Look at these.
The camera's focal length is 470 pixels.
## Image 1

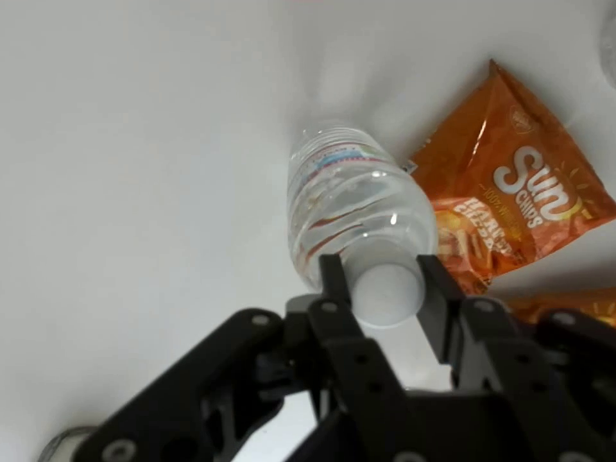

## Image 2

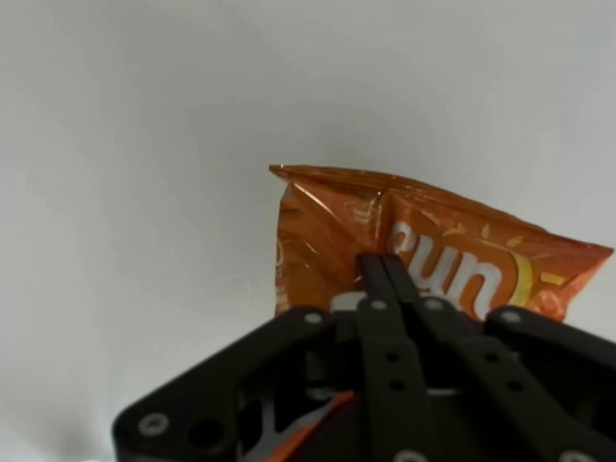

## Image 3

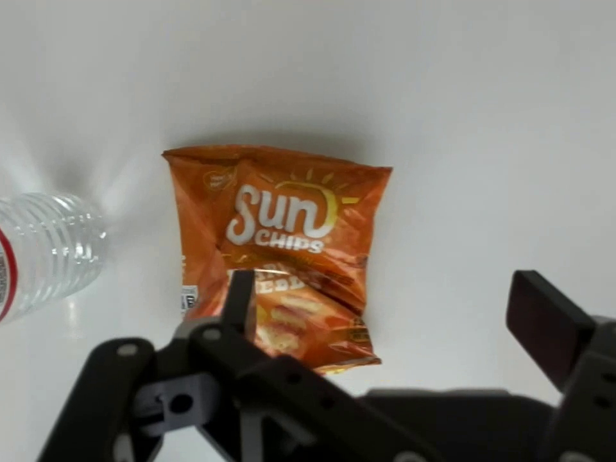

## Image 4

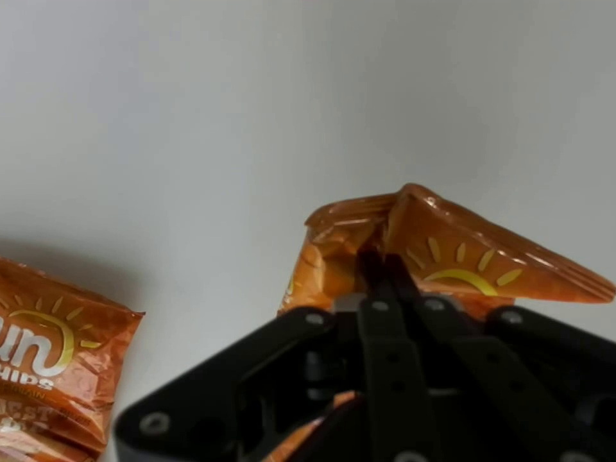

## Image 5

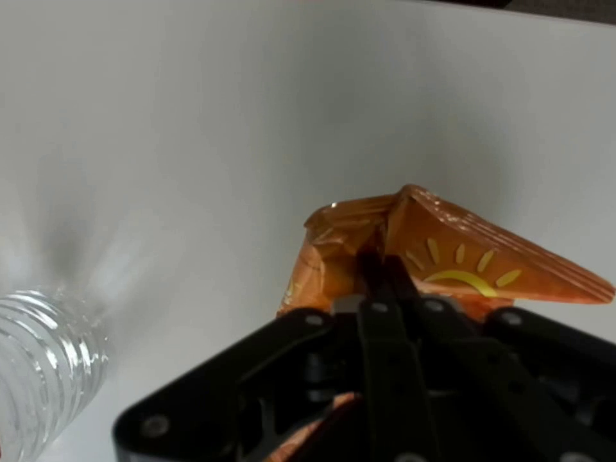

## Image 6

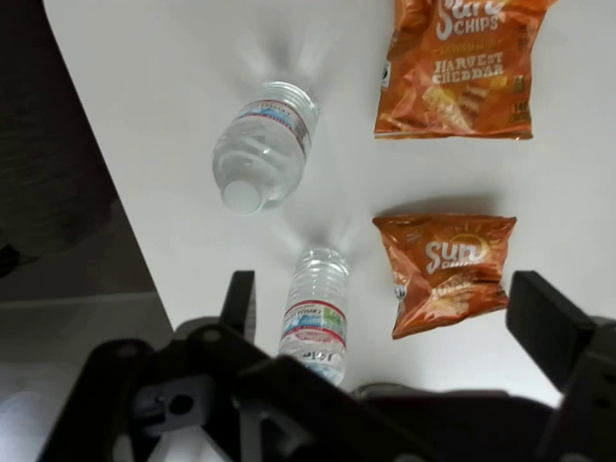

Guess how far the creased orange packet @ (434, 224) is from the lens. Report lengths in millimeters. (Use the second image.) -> 173
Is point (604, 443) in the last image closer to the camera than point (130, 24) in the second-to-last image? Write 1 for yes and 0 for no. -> 1
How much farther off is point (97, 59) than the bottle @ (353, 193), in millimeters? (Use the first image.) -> 127
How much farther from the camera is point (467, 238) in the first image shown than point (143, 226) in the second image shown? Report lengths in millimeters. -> 83
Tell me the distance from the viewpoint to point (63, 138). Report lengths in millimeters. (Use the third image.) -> 296
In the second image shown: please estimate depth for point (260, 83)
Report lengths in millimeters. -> 250
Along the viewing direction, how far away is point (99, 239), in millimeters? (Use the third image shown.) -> 291
